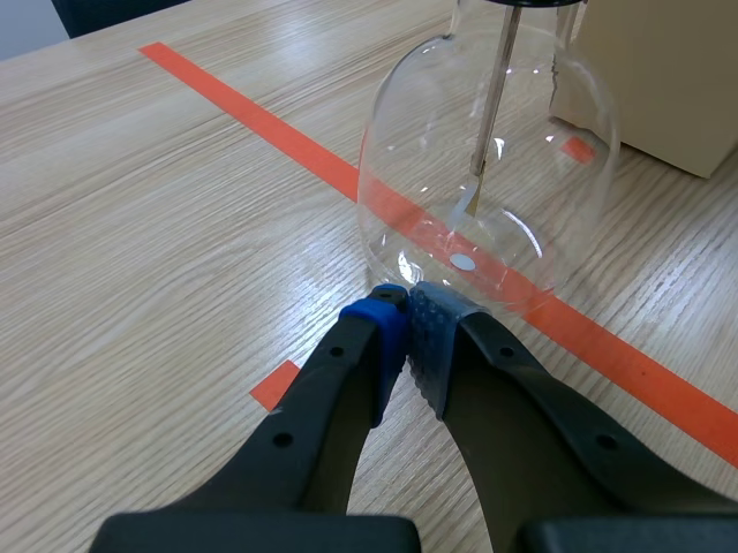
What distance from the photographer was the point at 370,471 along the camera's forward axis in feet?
0.502

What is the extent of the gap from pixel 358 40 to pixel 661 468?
0.370 metres

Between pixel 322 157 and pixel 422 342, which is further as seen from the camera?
pixel 322 157

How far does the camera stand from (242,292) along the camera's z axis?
0.667ft

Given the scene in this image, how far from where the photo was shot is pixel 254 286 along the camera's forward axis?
20.5 centimetres

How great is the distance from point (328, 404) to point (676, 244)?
20.4 centimetres

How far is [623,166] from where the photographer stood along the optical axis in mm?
252

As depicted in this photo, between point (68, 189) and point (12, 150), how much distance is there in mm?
66

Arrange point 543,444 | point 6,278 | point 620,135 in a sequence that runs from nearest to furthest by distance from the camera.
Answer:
point 543,444 < point 6,278 < point 620,135

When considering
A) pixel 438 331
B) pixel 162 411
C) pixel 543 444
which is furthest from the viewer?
pixel 162 411

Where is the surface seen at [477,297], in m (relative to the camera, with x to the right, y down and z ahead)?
(0.045, 0.005, 0.192)

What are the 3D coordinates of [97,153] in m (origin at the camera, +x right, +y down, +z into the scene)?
(-0.167, -0.081, 0.273)

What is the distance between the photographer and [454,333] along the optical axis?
0.120 metres

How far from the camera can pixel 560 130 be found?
0.471 feet

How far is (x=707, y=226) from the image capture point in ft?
0.727

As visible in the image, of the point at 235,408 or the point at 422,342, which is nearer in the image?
the point at 422,342

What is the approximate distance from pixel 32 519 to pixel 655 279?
0.843ft

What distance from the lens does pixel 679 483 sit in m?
0.069

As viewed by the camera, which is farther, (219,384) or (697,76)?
(697,76)

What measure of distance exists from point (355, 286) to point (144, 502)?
0.113 m

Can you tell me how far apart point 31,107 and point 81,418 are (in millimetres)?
257

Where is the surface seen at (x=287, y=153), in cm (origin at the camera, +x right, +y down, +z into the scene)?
(-5.0, -7.8, 26.8)

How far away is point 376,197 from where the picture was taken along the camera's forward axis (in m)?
0.164
